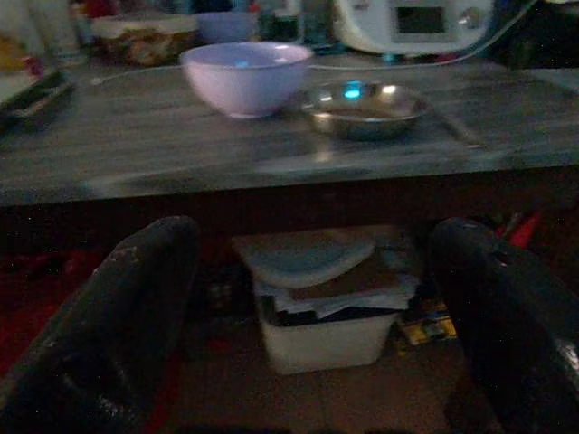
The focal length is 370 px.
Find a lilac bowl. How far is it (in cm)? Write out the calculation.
Location: (245, 77)
Edge pixels: (187, 80), (304, 80)
Apparent span = 304 − 187 = 117 px
Actual span ≈ 12.6 cm
Distance from the camera = focal length × actual span / apparent span = 370 × 12.6 / 117 = 39.8 cm
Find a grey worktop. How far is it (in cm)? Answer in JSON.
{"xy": [137, 136], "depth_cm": 35.1}
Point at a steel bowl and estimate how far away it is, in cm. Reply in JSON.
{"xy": [364, 108], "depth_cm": 40.5}
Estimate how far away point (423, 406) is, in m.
0.832
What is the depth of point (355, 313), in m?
0.836
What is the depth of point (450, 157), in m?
0.336
